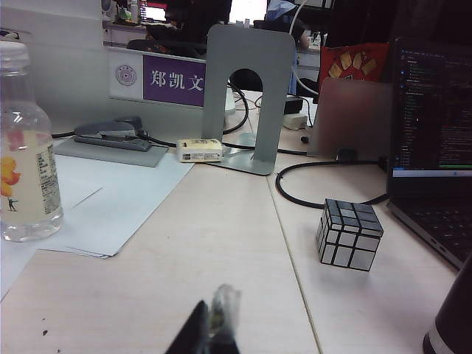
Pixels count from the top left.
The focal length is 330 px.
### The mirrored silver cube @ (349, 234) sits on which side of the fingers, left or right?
Right.

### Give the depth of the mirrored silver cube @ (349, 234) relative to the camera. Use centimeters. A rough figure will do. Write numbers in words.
Thirty-eight centimetres.

